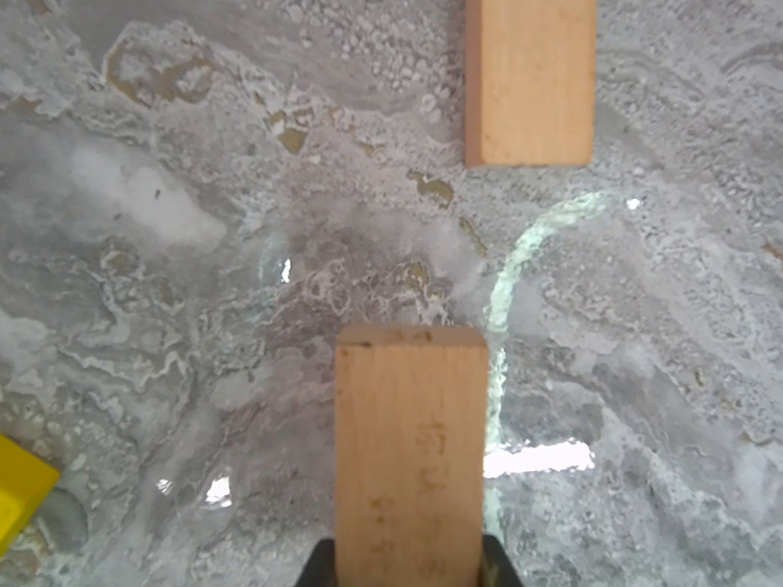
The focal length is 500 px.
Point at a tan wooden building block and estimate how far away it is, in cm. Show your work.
Pixel: (410, 374)
Opposite edges: (335, 526), (481, 526)
Apparent size = 481 - 335 = 146 px
Physical size: about 2.4 cm
Distance from the camera = focal length * physical size / apparent size = 500 * 2.4 / 146 = 8.2 cm
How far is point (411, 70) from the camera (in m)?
0.111
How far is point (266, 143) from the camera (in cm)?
10.9
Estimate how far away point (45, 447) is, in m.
0.110
